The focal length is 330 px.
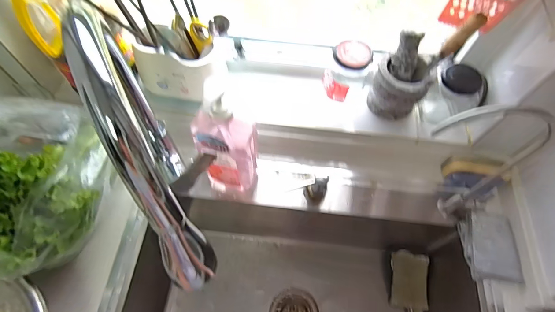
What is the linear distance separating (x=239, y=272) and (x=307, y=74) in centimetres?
49.4

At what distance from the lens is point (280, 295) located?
30.01 inches

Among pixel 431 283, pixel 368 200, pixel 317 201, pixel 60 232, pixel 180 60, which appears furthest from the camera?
pixel 368 200

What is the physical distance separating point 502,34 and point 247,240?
0.665 metres

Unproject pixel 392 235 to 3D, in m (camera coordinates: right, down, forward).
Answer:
(0.291, 0.203, 0.834)

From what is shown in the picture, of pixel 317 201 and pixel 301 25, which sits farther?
pixel 301 25

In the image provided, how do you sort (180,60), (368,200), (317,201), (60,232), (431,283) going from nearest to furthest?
(60,232) → (180,60) → (317,201) → (431,283) → (368,200)

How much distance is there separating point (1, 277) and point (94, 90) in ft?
1.203

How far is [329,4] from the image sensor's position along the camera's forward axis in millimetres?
755

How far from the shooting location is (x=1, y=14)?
20.43 inches

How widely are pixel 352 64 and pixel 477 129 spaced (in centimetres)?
27.0

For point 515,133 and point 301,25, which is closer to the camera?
point 515,133

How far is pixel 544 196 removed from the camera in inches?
23.05

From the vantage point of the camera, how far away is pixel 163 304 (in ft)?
2.408

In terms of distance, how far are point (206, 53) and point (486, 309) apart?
0.661 m

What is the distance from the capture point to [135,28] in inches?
22.53

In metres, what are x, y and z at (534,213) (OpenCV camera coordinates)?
(0.463, 0.104, 0.593)

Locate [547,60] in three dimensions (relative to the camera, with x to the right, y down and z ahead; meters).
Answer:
(0.456, -0.161, 0.555)

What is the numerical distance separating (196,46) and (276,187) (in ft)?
1.020

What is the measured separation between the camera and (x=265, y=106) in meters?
0.787

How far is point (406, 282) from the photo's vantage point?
75.5 centimetres

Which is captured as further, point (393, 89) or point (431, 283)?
point (431, 283)

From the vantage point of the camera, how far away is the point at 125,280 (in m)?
0.573
